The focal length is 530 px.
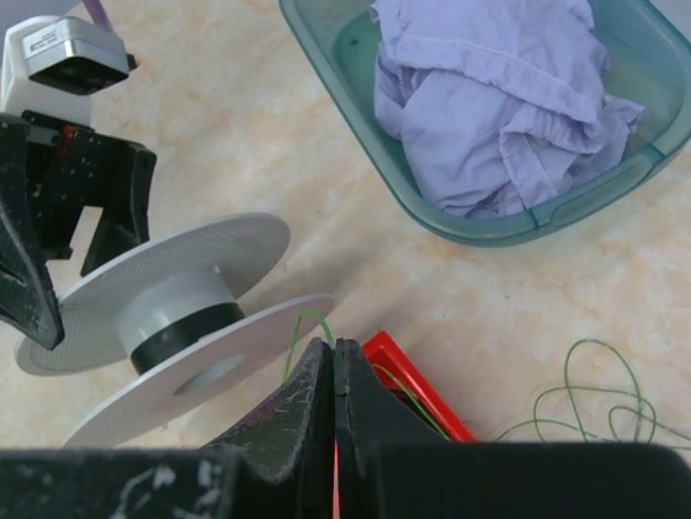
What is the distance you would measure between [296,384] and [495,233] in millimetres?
299

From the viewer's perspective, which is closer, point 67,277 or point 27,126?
point 27,126

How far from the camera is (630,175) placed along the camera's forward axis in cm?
37.9

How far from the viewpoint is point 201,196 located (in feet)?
1.773

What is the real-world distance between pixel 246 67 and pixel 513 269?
359 mm

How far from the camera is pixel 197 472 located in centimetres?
3.2

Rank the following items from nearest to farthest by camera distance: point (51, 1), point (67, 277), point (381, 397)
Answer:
point (381, 397), point (67, 277), point (51, 1)

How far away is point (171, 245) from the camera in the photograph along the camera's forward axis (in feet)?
0.980

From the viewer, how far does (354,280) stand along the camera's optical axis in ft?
1.562

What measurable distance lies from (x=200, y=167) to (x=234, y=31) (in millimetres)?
175

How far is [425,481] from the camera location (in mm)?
32

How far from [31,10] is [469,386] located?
71.6 centimetres

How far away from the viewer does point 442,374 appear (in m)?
0.432

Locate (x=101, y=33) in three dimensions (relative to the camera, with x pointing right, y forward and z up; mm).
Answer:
(-140, 308, 129)

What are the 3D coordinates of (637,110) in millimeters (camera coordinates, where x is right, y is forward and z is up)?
(245, 444, 125)

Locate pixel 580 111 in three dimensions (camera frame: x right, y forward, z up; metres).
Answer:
(0.181, 0.408, 0.113)

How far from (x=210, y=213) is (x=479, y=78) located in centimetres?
28.1

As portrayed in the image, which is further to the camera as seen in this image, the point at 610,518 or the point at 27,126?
the point at 27,126

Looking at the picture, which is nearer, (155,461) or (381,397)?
(155,461)

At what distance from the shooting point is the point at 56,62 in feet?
0.951

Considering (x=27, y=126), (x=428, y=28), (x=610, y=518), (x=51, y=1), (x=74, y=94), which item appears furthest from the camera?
(x=51, y=1)

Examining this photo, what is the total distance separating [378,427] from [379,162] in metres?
0.350

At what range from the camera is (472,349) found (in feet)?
1.424
